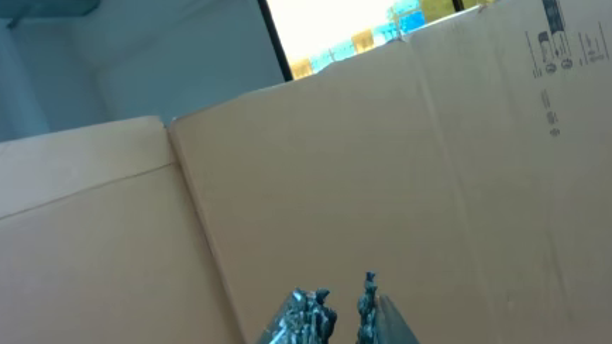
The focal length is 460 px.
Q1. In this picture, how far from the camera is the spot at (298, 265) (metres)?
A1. Maybe 1.099 m.

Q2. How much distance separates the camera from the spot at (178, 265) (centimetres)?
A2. About 124.0 cm.

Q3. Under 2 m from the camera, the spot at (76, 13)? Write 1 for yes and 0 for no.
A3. 0

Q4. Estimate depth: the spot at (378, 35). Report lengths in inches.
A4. Its depth is about 104.6 in.

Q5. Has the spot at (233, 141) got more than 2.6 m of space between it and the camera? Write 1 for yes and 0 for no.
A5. 0

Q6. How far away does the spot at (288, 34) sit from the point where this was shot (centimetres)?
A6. Maybe 295.6 cm.

